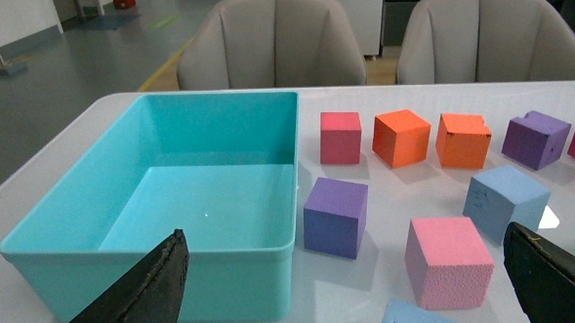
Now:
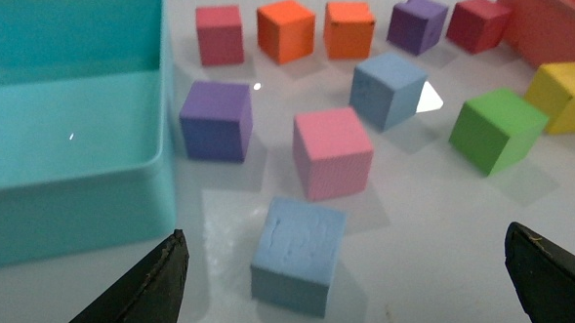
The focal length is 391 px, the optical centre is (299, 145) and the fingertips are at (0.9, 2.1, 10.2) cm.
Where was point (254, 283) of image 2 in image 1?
out of view
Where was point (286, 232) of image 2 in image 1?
out of view
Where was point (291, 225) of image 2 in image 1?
out of view
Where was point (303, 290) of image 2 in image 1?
out of view
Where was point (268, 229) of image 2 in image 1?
out of view
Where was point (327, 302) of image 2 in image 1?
out of view
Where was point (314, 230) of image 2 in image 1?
out of view
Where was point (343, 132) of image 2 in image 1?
[461, 241]
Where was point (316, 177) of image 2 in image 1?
[431, 284]
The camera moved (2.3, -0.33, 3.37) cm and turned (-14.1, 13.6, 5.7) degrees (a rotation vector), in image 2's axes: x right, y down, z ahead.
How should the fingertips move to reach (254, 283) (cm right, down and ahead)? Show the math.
Same point in image 1: out of view, so can't triangulate
Depth ≈ 28.2 cm
Right of the camera = (x - centre x) * depth / focal length = (254 - 299) * 28.2 / 391 = -3.2 cm
Down from the camera = (y - centre y) * depth / focal length = (283 - 145) * 28.2 / 391 = 10.0 cm
From the fingertips = (right, down, depth) - fingertips = (-3.2, 10.0, 28.2) - (0.9, 2.1, 10.2) = (-4.1, 7.9, 18.0) cm
If I closed now, would that point be between the fingertips? no
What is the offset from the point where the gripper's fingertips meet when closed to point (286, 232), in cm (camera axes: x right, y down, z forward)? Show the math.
Same point in image 1: out of view, so can't triangulate
Depth ≈ 27.9 cm
Right of the camera = (x - centre x) * depth / focal length = (286 - 299) * 27.9 / 391 = -0.9 cm
Down from the camera = (y - centre y) * depth / focal length = (232 - 145) * 27.9 / 391 = 6.2 cm
From the fingertips = (right, down, depth) - fingertips = (-0.9, 6.2, 27.9) - (0.9, 2.1, 10.2) = (-1.8, 4.1, 17.7) cm
If I closed now, would that point be between the fingertips? no
